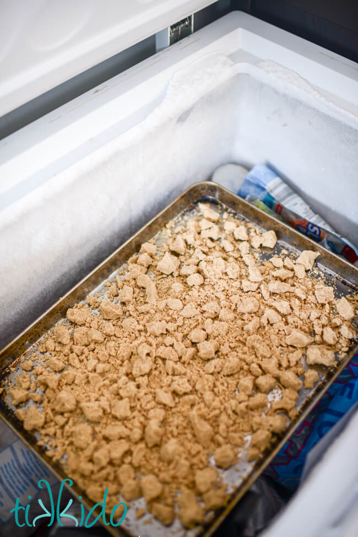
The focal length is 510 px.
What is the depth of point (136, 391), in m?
0.613
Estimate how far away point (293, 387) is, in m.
0.614
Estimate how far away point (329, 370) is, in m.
0.636
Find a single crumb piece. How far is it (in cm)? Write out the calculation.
Location: (189, 509)
Opposite edges: (185, 489), (193, 526)
Apparent span = √((193 − 185)² + (526 − 489)²) = 38 px
Real span ≈ 4.0 cm
Distance from the camera = focal length × real span ÷ apparent span = 510 × 4.0 ÷ 38 = 53.7 cm
